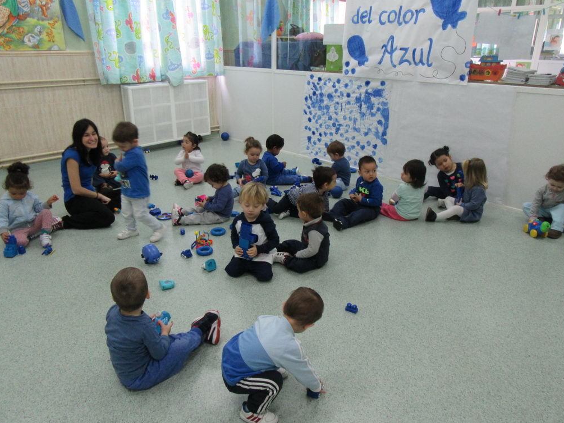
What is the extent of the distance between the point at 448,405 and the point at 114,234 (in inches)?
106

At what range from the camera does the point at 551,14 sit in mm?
6664

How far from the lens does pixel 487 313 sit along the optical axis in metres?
2.41

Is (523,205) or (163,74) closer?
(523,205)

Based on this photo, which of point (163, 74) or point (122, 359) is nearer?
point (122, 359)

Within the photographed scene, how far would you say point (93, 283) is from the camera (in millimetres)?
2673

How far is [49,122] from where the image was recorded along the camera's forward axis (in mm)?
5047

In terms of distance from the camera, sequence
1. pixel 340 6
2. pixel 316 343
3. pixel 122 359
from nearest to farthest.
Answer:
1. pixel 122 359
2. pixel 316 343
3. pixel 340 6

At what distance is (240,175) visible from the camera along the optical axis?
413 centimetres

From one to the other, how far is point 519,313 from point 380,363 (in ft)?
3.26

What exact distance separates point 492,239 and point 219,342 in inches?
94.3

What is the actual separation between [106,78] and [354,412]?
4.94 m

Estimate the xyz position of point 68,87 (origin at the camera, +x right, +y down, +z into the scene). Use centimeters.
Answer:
(-263, -153, 508)

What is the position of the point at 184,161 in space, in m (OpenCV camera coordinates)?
(-1.06, -0.55, 4.50)

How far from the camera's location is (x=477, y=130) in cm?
393

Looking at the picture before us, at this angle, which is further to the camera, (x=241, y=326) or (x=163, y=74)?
(x=163, y=74)

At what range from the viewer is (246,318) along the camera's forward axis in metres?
2.34

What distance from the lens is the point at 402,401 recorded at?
182 centimetres

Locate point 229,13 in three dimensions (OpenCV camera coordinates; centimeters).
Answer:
(-76, -290, 602)

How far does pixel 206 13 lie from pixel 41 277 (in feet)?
14.6

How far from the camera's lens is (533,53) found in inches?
269

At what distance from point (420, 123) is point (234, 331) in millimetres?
3106

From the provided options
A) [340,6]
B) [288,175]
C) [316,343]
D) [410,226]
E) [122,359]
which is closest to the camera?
[122,359]
